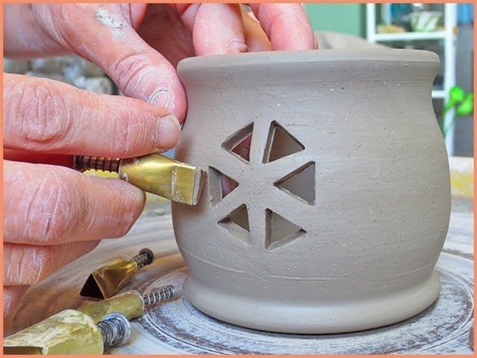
(1) Edge to edge, how wide is the brass cutting tool at pixel [151, 174]?
Solution: 1.4 cm
(2) Compared to 19 cm, is the unfired clay vessel wider?
Solution: Nope
(3) Determine the physical width of the triangular cutout at pixel [280, 143].
Solution: 1.4 cm
(4) If you stretched a string from the brass cutting tool at pixel [151, 174] straight to the unfired clay vessel at pixel [313, 188], how long would it be?
Solution: 6.0 cm
(5) How far away from the viewer does the brass cutting tool at pixel [151, 174] sit?
Solution: 32.4 cm
